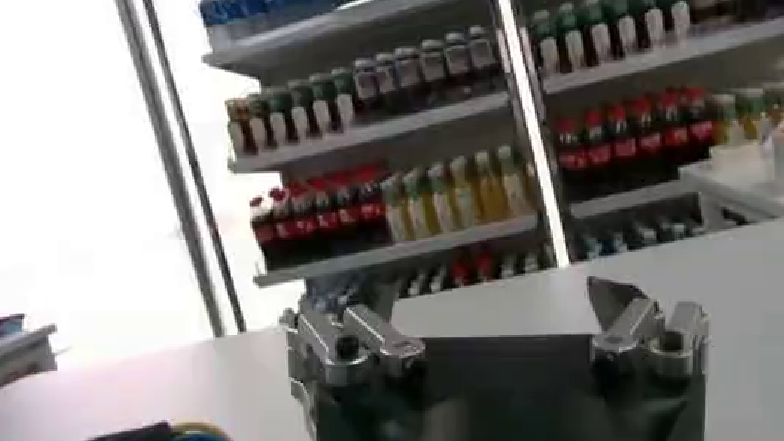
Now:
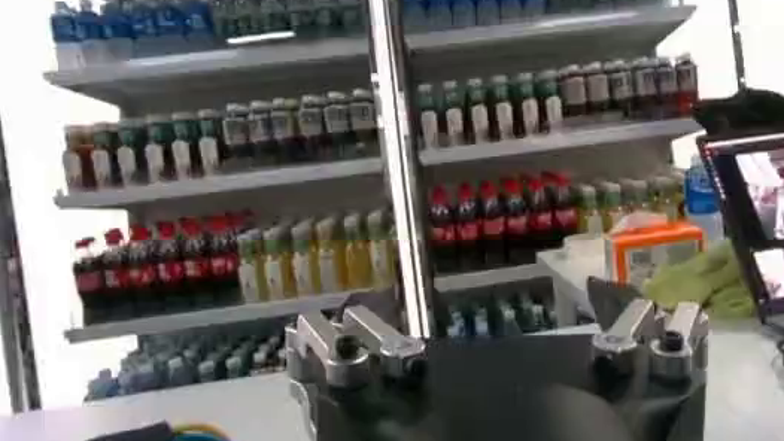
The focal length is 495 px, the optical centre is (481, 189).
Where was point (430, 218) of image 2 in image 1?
[560, 146]
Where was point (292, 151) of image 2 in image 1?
[420, 96]
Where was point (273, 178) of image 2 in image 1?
[406, 124]
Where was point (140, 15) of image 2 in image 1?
out of view
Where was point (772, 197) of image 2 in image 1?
out of view
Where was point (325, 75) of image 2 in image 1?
[442, 17]
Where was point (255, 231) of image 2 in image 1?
[395, 177]
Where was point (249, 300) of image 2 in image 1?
[399, 240]
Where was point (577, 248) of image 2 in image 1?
[726, 157]
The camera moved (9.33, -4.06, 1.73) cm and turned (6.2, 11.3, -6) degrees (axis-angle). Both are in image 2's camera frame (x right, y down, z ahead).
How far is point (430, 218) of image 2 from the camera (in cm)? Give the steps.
In image 1: (560, 146)
Lens distortion: small
Corrected for the turn = (560, 146) rotated by (-6.2, -11.3, 6) degrees = (463, 203)
Parallax in x = 463 − 430 = 33 px
Pixels from centre = 463 − 481 = -18 px
Depth = (focal length × move right − pixels from centre × move ahead) / parallax = (495 × 9.33 − (-18) × 1.73) / 33 = (4618.35 − (-31.14)) / 33 = 4649.49 / 33 = 140.9 cm
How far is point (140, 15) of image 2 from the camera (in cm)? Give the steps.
In image 1: out of view, so can't triangulate
Depth ≈ 140.3 cm
